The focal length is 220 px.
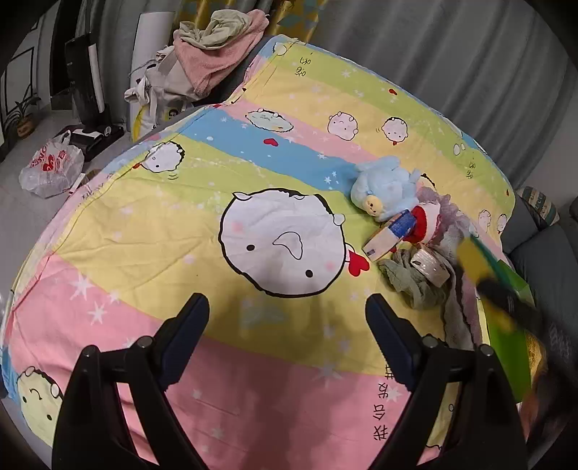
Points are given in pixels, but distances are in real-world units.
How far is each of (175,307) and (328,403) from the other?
144 mm

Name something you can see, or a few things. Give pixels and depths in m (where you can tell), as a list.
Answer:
- plastic bag (51, 170)
- blue plush toy (383, 188): 0.261 m
- tape roll (430, 268): 0.224 m
- blue label (390, 235): 0.229 m
- purple cloth (455, 231): 0.262 m
- grey-green rag (412, 282): 0.213 m

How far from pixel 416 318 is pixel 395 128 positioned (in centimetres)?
45.8

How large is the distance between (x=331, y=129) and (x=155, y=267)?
0.464 metres

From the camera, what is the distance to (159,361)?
60mm

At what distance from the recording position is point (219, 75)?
0.390 m

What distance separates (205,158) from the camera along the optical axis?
10.55 inches

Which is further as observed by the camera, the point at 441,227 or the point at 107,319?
the point at 441,227

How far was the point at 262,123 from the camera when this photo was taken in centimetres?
38.6

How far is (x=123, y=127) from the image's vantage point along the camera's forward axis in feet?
2.833

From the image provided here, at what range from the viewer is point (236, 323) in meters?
0.163

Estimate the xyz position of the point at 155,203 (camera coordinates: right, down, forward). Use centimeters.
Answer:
(-13.9, -3.5, 19.9)

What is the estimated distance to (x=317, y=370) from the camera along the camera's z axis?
15.8cm

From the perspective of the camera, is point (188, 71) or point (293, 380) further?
point (188, 71)

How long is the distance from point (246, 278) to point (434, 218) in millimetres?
260

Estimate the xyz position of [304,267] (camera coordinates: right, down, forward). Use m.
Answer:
(0.015, 0.031, 0.221)

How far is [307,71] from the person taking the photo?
41.9 cm

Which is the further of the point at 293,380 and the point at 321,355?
the point at 321,355
